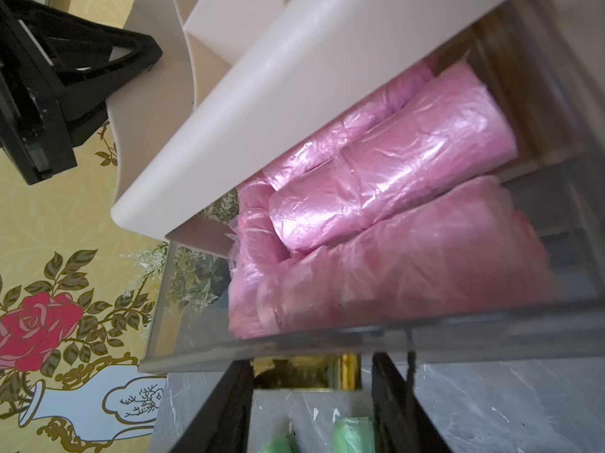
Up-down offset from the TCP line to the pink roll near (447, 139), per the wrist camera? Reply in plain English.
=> The gripper's vertical error to the pink roll near (447, 139), expressed in its own frame, is 2.5 inches up.
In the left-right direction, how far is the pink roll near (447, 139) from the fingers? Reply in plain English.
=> The left-right offset of the pink roll near (447, 139) with respect to the end effector is 1.7 inches right.
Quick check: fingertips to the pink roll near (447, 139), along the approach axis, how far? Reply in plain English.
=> Counting only the direction the gripper points, the pink roll near (447, 139) is ahead of the jaw tips by 1.1 inches.
